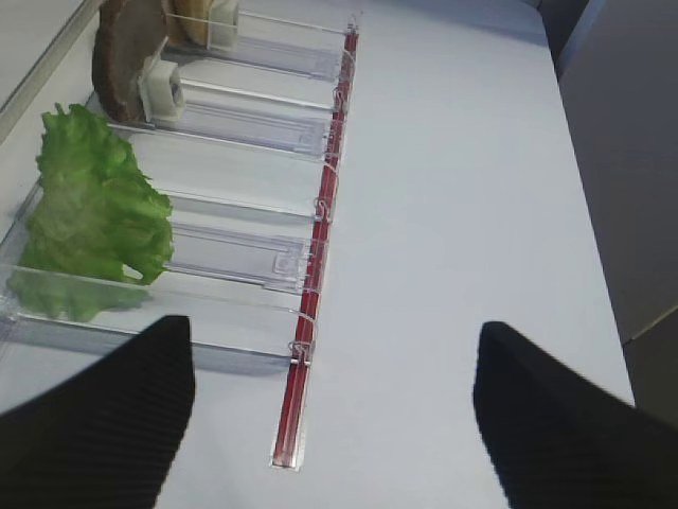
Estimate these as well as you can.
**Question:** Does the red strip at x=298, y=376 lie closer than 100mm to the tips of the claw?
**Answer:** no

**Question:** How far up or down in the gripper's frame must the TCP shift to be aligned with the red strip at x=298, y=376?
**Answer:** down 112mm

